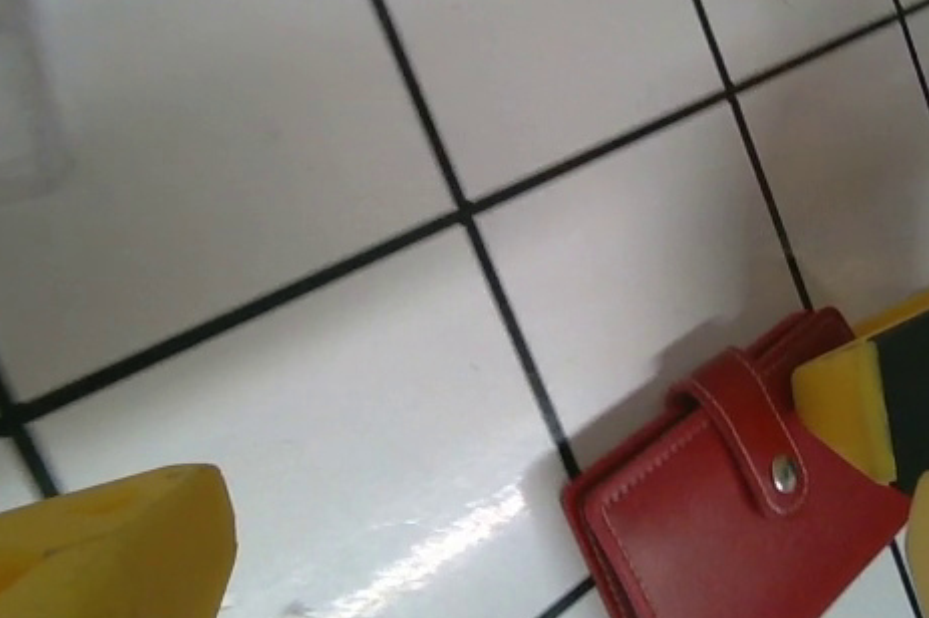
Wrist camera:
If you stood in front of the camera, facing it, which way, right or left, would you turn your head to look straight at the red wallet located at 721,528?
=> left
If this photo were placed immediately to the left of another photo, would the red wallet located at 721,528 be closer to the join than to this photo's outer edge?
=> yes
In a sideways sweep starting at the far right edge of the camera view, does the gripper line up with the silver stud located at 785,472 before or after its current spot?
=> before
